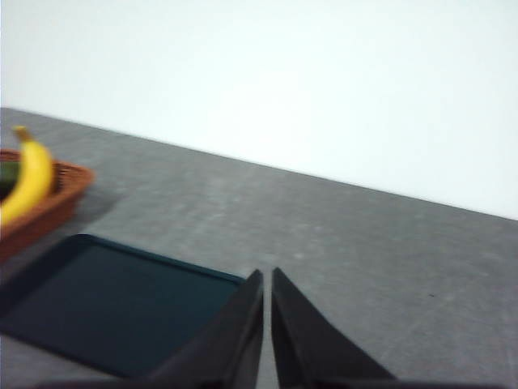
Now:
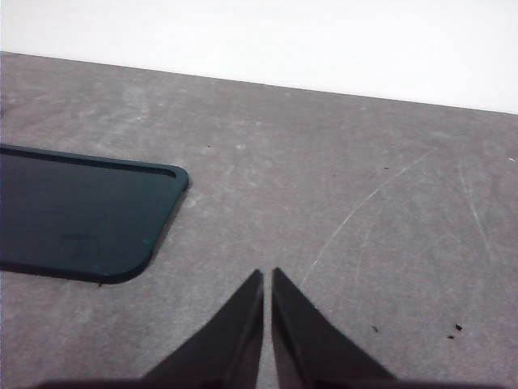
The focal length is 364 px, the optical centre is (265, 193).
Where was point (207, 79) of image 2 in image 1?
[277, 170]
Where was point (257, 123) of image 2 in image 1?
[316, 228]
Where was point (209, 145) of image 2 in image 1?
[272, 252]
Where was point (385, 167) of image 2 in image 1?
[431, 294]
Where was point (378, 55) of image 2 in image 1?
[437, 166]
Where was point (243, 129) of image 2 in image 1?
[303, 234]
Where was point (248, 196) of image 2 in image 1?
hidden
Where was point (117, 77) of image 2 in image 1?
[202, 165]
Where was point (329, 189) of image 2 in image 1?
[373, 315]
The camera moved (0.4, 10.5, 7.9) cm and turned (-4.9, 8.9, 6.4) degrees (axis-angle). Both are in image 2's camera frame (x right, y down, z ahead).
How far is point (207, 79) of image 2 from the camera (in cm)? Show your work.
Same point in image 1: (277, 170)
Lens distortion: small
Without the rotation = (277, 170) rotated by (4.9, -8.9, -6.4) degrees = (216, 140)
Disparity in y = 140 - 79 = 61 px
Pixels from centre = 140 - 193 = -53 px
Depth = (focal length * move down - pixels from centre * move ahead) / disparity = (364 * 10.5 - (-53) * 7.9) / 61 = (3822 - (-418.7)) / 61 = 4240.7 / 61 = 69.5 cm
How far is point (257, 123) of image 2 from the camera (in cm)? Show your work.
Same point in image 1: (316, 228)
Lens distortion: small
Without the rotation = (316, 228) rotated by (4.9, -8.9, -6.4) degrees = (261, 194)
Disparity in y = 194 - 123 = 71 px
Pixels from centre = 194 - 193 = 1 px
Depth = (focal length * move down - pixels from centre * move ahead) / disparity = (364 * 10.5 - 1 * 7.9) / 71 = (3822 - 7.9) / 71 = 3814.1 / 71 = 53.7 cm
